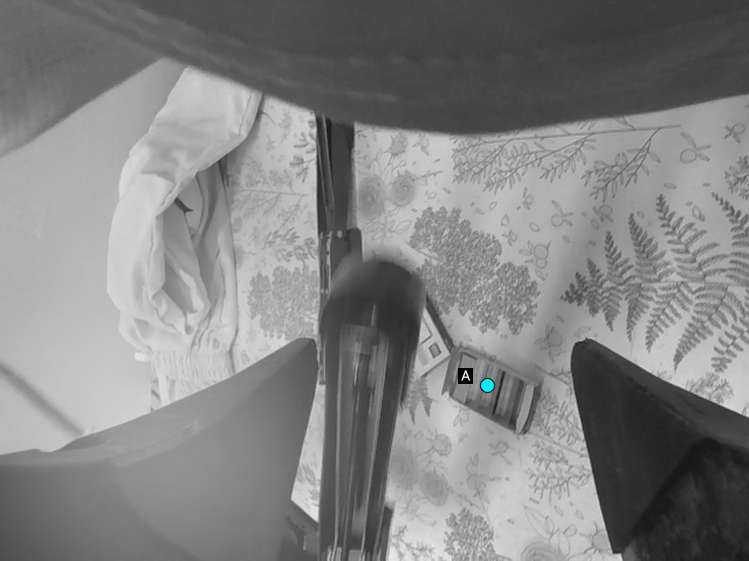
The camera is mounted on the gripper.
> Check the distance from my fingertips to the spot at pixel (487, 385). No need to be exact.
233 millimetres.
